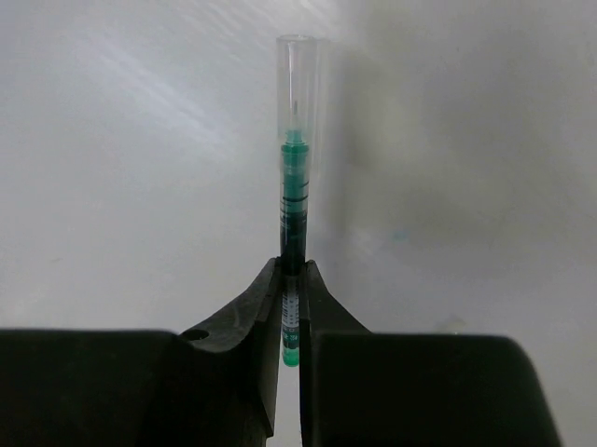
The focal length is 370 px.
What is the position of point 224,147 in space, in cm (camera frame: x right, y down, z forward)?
(-3.8, -3.4, 16.9)

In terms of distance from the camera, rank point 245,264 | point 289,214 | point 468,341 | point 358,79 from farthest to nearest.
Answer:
1. point 245,264
2. point 358,79
3. point 289,214
4. point 468,341

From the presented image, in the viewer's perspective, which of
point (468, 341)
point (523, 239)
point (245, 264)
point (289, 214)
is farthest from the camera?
point (245, 264)

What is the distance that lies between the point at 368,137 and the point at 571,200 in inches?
3.65

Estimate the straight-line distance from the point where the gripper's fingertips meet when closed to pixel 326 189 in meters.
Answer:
0.043

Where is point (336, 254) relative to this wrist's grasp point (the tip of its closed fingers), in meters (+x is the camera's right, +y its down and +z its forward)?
(0.021, -0.002, 0.039)

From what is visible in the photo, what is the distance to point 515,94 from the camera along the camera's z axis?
0.141 metres

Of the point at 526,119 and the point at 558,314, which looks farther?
the point at 558,314

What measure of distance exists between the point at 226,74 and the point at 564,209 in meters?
0.159

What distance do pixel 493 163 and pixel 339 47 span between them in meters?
0.081

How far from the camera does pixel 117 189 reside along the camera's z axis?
189 mm

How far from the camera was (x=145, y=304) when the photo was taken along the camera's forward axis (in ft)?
0.745

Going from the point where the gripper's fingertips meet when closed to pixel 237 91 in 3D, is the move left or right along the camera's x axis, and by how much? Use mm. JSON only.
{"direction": "left", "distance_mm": 24}

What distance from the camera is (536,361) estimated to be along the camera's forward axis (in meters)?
0.204

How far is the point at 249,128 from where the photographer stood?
163 millimetres

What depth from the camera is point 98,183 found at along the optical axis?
189 mm

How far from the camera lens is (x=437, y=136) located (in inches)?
6.02

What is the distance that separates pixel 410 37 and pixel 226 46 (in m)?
0.073

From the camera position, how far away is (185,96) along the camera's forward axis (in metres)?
0.160

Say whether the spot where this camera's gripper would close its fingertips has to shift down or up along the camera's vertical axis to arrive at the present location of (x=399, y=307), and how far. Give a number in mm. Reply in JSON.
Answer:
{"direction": "down", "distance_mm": 28}

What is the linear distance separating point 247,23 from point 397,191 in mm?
94

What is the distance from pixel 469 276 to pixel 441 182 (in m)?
0.054

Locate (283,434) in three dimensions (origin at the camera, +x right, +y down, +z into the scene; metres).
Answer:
(-0.007, 0.059, 0.101)

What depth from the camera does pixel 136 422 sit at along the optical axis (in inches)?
1.12

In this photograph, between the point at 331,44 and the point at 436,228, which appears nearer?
the point at 331,44

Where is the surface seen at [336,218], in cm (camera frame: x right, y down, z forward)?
(1.4, -0.1, 17.8)

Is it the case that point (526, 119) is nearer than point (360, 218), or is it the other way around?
point (526, 119)
